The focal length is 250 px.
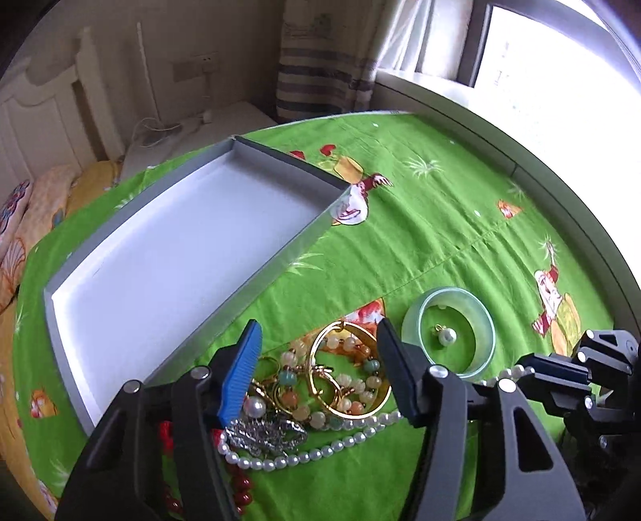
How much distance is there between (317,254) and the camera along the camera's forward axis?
20.3cm

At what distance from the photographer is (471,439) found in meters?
0.116

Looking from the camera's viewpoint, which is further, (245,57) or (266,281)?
(245,57)

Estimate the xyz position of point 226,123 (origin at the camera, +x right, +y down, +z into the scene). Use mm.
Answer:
(-300, -454, 665)

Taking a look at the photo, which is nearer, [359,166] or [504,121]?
[359,166]

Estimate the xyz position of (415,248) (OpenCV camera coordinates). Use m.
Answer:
(0.086, -0.014, 0.210)

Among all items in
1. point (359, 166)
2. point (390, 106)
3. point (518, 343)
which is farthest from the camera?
point (390, 106)

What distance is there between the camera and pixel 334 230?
219 millimetres

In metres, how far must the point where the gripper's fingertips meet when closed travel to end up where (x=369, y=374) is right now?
0.052

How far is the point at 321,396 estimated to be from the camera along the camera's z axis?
13.6 centimetres

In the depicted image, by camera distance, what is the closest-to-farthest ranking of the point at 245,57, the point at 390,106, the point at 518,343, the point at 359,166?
1. the point at 518,343
2. the point at 359,166
3. the point at 390,106
4. the point at 245,57

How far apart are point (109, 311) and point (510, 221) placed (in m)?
0.448

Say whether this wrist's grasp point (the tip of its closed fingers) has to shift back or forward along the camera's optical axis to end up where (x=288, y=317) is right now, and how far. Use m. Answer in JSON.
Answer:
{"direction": "forward", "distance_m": 0.039}

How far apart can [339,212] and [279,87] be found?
669 mm

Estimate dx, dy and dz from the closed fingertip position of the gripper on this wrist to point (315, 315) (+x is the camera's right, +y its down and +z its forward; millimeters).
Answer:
(-3, 2, 41)

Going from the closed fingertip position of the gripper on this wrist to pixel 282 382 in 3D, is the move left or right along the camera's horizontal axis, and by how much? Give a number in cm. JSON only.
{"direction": "left", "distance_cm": 1.9}

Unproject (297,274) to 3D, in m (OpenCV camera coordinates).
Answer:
(-0.017, 0.008, 0.190)

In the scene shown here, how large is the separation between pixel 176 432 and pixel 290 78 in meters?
0.802

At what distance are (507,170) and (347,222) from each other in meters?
0.352

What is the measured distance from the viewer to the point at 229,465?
0.103 m

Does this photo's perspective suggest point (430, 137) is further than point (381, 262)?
Yes

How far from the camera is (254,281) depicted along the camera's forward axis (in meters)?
0.154

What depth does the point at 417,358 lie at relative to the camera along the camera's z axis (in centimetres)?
8.3

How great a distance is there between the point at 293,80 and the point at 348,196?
61.5 centimetres

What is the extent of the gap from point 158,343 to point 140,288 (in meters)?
0.056

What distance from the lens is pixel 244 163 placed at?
0.268 metres

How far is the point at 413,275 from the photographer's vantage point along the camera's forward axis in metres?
0.193
